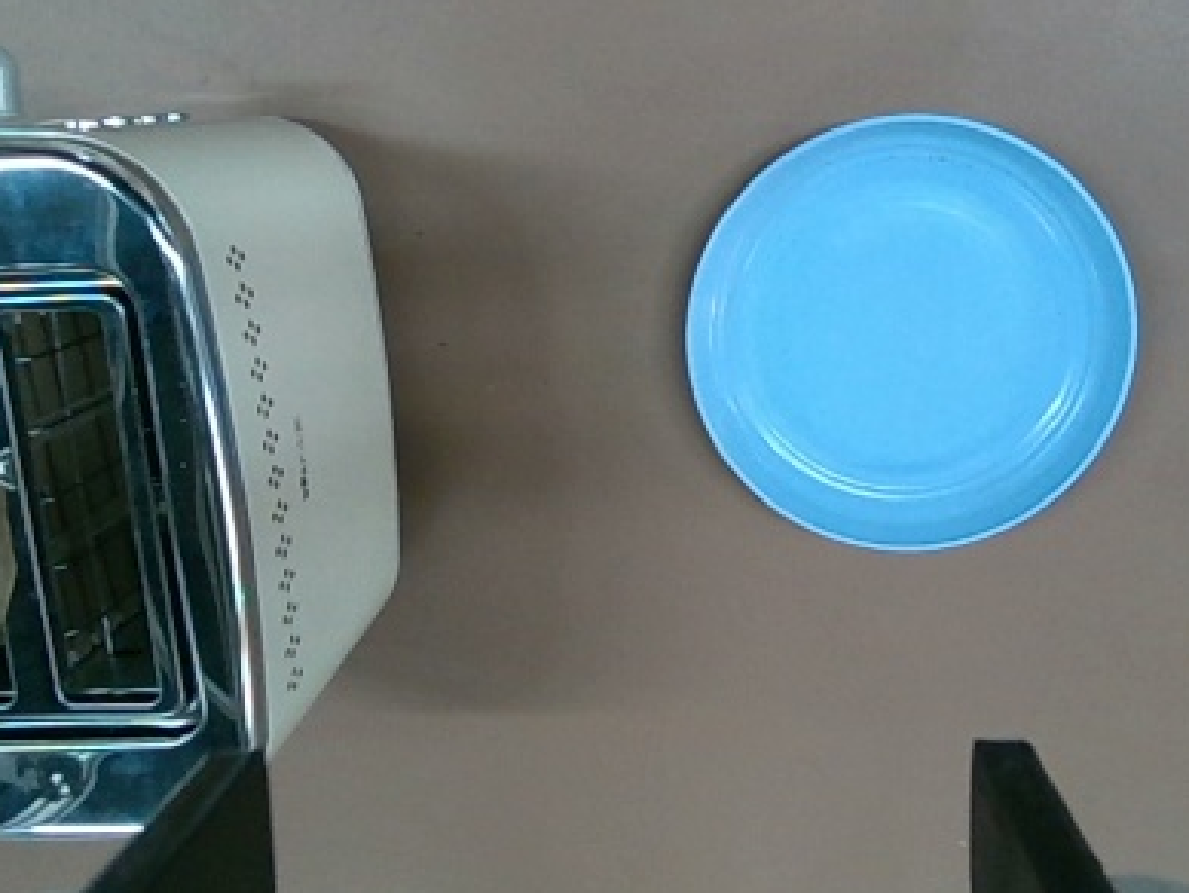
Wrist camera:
range to the toaster (centimeters) ... 37.1
the blue plate width estimate (centimeters) ... 20.0
distance camera to the blue plate (centimeters) ... 53.8
